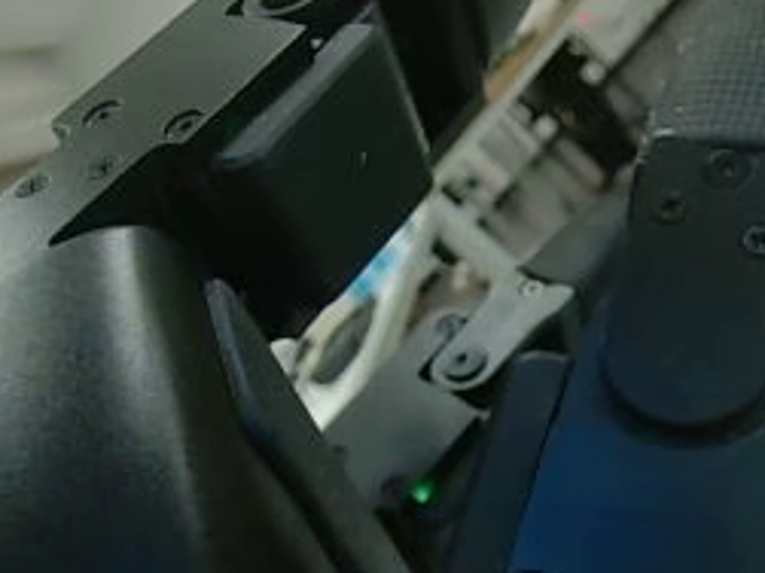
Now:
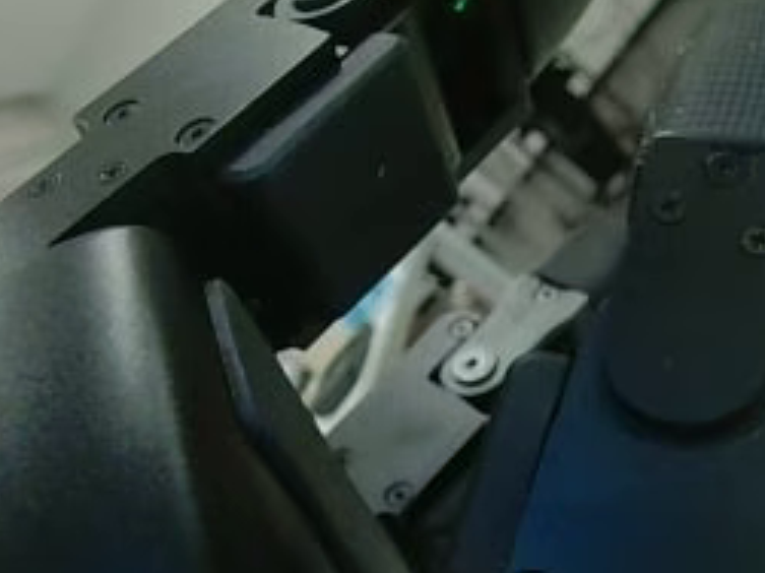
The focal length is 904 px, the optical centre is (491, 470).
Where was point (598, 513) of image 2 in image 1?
moved
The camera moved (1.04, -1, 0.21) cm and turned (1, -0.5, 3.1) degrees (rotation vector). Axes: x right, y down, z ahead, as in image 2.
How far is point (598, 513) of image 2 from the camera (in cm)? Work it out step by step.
Same point in image 1: it moved, so can't triangulate
Depth by eye ≈ 7.9 cm
